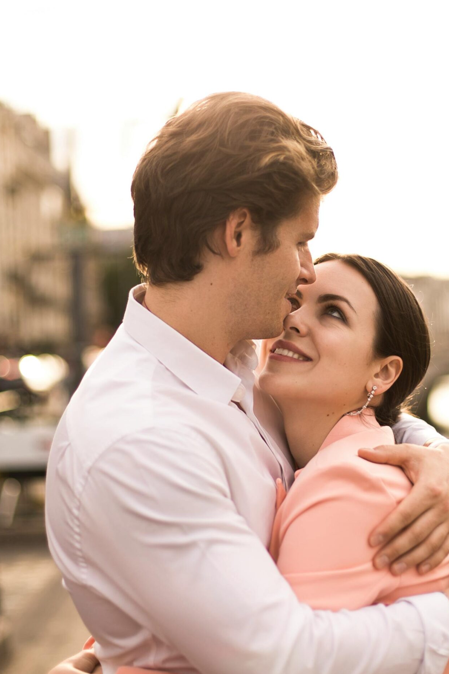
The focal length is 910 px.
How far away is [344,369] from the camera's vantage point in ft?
7.06

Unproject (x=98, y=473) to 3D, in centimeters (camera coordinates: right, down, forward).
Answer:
(-21, 23, 152)

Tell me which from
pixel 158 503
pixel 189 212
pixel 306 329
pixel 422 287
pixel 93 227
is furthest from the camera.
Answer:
pixel 422 287

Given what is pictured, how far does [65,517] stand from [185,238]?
58 centimetres

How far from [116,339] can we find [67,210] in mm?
10544

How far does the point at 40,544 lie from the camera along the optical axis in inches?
467

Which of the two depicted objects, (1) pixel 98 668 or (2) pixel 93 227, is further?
(2) pixel 93 227

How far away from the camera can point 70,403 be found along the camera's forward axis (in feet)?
5.76

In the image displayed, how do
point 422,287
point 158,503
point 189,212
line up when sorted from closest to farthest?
point 158,503 → point 189,212 → point 422,287

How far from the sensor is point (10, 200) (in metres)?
58.6

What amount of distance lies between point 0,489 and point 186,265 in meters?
11.2

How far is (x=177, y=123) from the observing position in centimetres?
185

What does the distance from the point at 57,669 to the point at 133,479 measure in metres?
0.59

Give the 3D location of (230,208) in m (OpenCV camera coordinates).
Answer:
(0.01, -0.25, 1.80)

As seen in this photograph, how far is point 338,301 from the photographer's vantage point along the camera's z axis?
7.19 feet

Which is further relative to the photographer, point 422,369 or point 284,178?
point 422,369

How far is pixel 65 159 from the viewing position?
12823 millimetres

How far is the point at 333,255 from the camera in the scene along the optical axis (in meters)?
2.30

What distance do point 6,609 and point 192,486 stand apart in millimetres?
8056

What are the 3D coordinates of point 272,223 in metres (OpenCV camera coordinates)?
(0.10, -0.23, 1.86)

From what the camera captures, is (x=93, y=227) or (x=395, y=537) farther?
(x=93, y=227)

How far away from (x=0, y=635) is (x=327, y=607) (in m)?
6.92

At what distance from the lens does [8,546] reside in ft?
38.5
